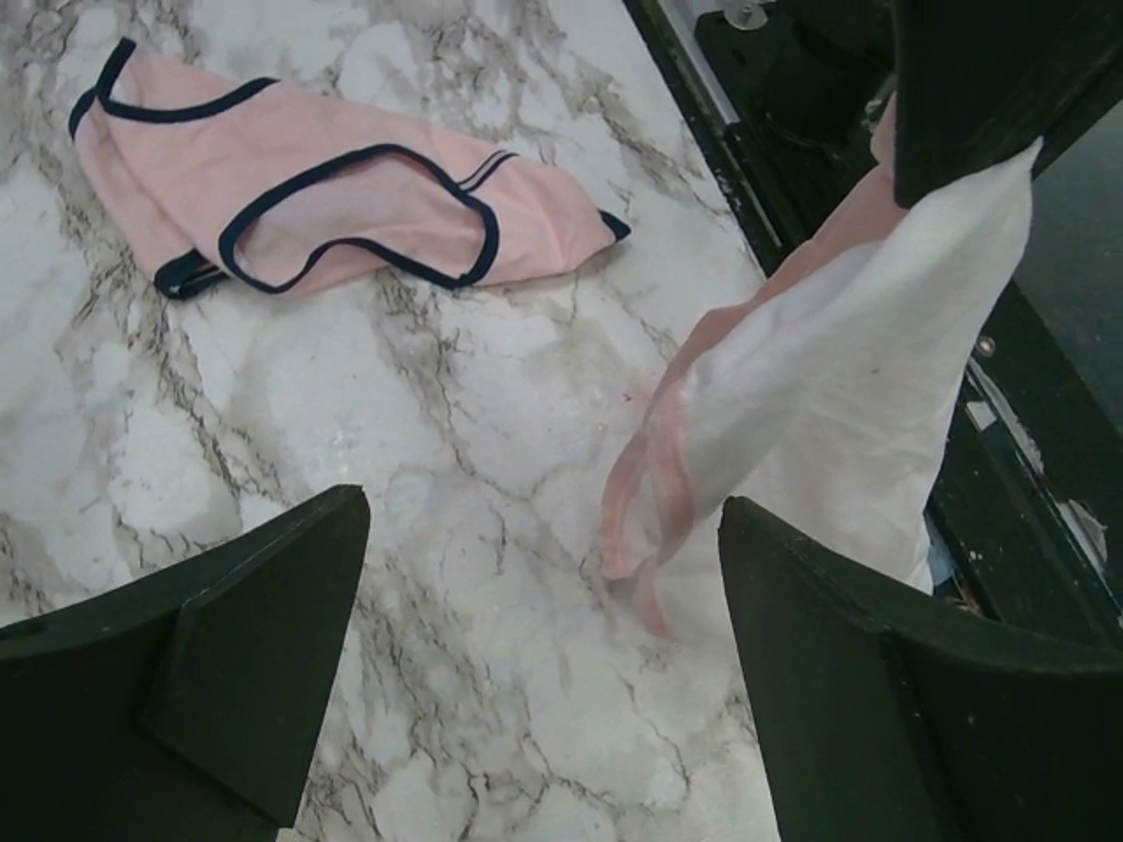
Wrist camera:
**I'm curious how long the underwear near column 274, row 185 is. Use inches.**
10.2 inches.

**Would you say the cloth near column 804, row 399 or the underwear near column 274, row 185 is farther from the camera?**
The underwear is deeper.

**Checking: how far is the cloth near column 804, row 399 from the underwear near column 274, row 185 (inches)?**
I'd say 13.4 inches.

